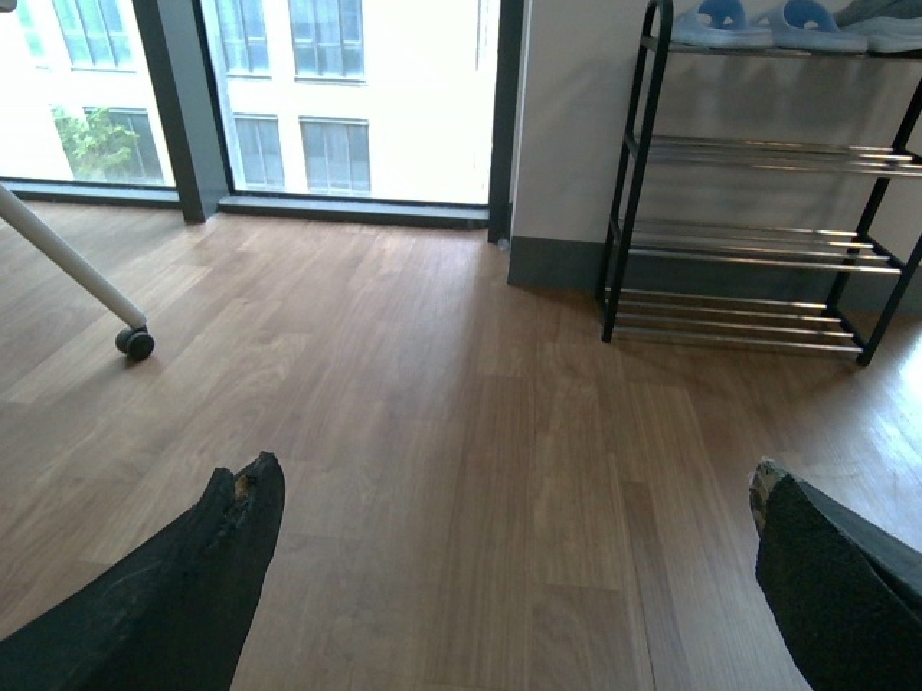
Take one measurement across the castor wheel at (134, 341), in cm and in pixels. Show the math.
Physical size: about 5.8 cm
Edges: (123, 330), (148, 354)
Apparent size = sqrt((148 - 123)^2 + (354 - 330)^2) = 35 px
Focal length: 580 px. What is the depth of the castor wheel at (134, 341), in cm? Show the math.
Depth = focal length * physical size / apparent size = 580 * 5.8 / 35 = 96.1 cm
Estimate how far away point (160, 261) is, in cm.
137.3
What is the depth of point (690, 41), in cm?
82.8
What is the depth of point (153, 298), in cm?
120.5
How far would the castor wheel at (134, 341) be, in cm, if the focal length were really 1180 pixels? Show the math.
Depth = focal length * physical size / apparent size = 1180 * 5.8 / 35 = 195.5 cm
